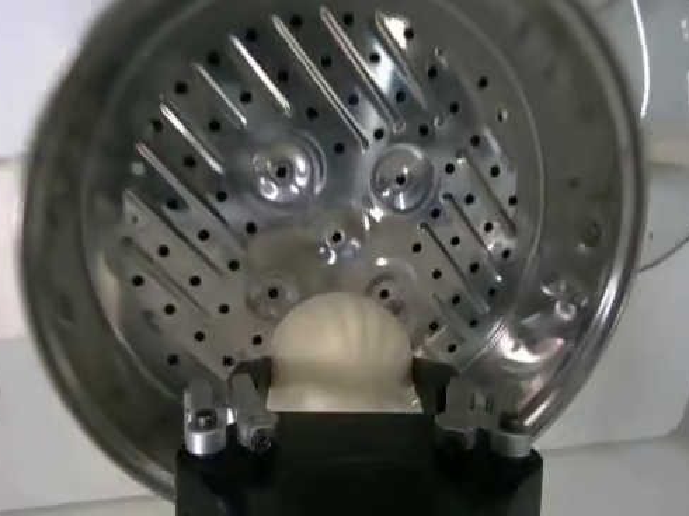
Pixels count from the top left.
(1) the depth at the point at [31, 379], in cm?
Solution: The depth is 38.1cm.
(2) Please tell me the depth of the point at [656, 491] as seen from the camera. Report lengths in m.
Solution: I'd say 0.524m.
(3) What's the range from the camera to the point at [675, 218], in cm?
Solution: About 51.9cm.
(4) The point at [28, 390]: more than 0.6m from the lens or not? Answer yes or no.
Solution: no
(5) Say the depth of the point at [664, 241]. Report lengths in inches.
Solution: The camera is 20.7in from the point at [664, 241].
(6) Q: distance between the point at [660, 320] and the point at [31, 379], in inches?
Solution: 26.6in or so.
